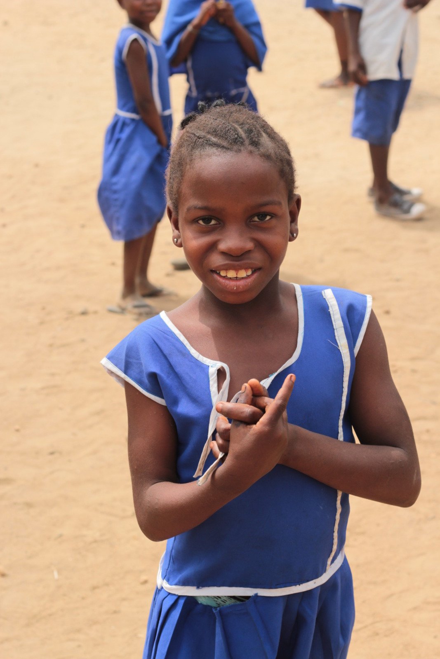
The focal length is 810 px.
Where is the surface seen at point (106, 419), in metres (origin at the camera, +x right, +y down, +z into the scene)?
(-0.55, 0.43, 3.93)

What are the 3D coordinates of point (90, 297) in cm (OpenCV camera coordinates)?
(-83, -21, 527)

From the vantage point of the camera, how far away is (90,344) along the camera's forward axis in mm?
4676

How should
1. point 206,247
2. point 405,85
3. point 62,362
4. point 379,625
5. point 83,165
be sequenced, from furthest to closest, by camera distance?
1. point 83,165
2. point 405,85
3. point 62,362
4. point 379,625
5. point 206,247

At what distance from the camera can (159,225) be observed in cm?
673

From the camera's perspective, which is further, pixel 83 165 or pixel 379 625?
pixel 83 165

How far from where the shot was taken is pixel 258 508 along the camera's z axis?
4.66 feet

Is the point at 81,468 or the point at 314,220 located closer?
the point at 81,468

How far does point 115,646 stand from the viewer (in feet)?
8.80

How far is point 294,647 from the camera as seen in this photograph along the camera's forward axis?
1492 millimetres

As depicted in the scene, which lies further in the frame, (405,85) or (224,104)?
(405,85)

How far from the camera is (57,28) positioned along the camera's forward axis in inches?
490

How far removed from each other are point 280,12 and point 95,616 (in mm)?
12025

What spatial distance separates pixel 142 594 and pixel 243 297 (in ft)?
5.94

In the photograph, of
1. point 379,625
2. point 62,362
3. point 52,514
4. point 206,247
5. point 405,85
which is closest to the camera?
point 206,247

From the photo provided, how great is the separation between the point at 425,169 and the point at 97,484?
4.97 metres

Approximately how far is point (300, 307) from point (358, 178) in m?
5.89

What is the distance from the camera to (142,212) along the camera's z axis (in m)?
4.68

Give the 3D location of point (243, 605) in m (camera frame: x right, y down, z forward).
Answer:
(0.04, 0.49, 1.44)

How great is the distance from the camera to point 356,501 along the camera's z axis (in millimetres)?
3334

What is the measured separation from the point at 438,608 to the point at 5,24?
39.3 ft

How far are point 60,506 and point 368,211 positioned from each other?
3.98 metres

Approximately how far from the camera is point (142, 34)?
14.7 feet
